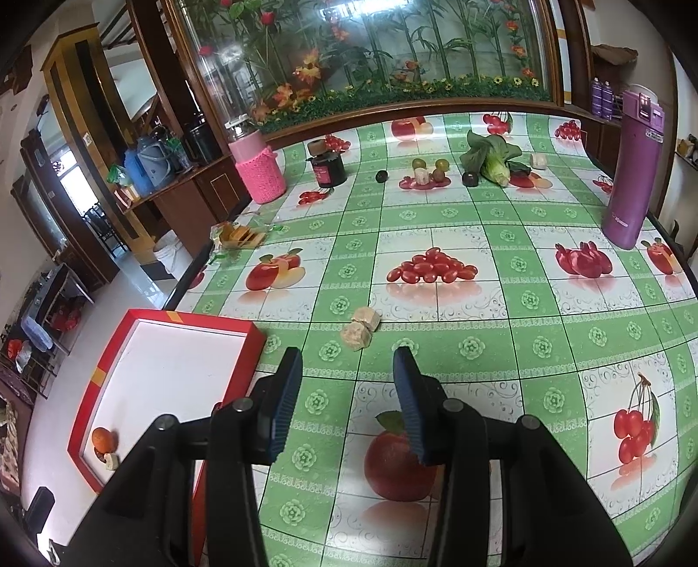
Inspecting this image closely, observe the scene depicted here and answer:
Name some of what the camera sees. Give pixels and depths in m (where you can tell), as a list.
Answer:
- purple flask (633, 170)
- dark jar (327, 166): 0.447 m
- green-and-white cloth (524, 305): 0.213 m
- leafy vegetable (493, 159): 0.344 m
- pink-sleeved bottle (258, 168): 0.451 m
- snack packet (238, 238): 0.399 m

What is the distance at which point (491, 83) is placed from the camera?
86.8cm

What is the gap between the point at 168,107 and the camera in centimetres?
100.9

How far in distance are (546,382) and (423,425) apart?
0.547ft

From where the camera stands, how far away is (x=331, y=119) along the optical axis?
1.076 metres

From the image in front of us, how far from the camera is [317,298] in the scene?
11.40 inches

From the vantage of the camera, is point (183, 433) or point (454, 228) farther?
point (454, 228)

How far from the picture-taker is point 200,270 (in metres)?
0.407

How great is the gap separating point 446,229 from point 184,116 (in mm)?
1619

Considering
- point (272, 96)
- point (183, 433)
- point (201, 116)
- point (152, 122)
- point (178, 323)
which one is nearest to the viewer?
point (183, 433)

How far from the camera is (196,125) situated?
1.131 metres

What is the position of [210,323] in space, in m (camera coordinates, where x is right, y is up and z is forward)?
(-0.153, -0.041, 0.274)

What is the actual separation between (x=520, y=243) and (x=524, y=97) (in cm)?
125.1

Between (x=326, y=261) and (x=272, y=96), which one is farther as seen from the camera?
(x=272, y=96)

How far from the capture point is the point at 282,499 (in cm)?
15.4

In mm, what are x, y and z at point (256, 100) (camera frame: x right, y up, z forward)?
(-468, 975, 1095)

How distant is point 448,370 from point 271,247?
298 millimetres

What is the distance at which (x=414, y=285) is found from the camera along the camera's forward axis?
0.266 metres
